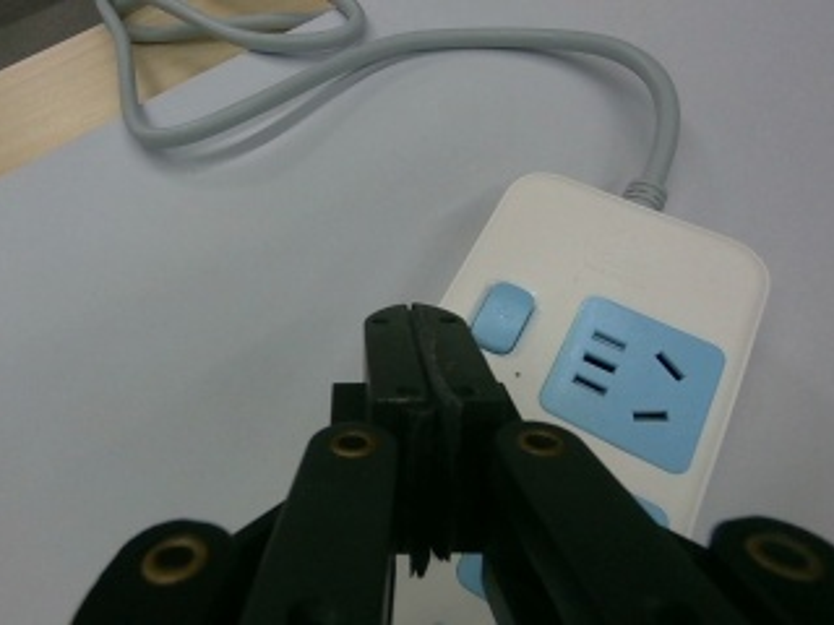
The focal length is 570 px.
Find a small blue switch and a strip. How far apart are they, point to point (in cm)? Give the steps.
Small blue switch: pixel (501, 316), depth: about 14.2 cm
Strip: pixel (647, 261), depth: about 14.7 cm
Offset across the image: about 4.2 cm
Depth offset = 14.7 - 14.2 = 0.5 cm
Straight-line distance = sqrt(offset across the image^2 + depth offset^2) = sqrt(4.2^2 + 0.5^2) = 4.2 cm
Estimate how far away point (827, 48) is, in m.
0.219
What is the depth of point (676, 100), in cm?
19.1
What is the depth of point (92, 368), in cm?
17.8
